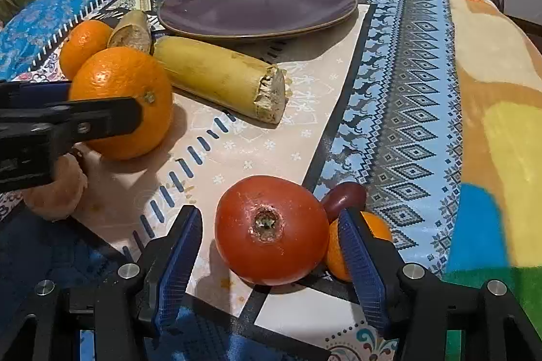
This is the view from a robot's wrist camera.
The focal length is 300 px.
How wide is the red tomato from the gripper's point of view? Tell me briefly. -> 0.044 m wide.
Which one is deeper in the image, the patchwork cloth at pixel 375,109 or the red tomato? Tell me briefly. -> It would be the patchwork cloth.
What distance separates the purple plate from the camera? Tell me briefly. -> 0.285 m.
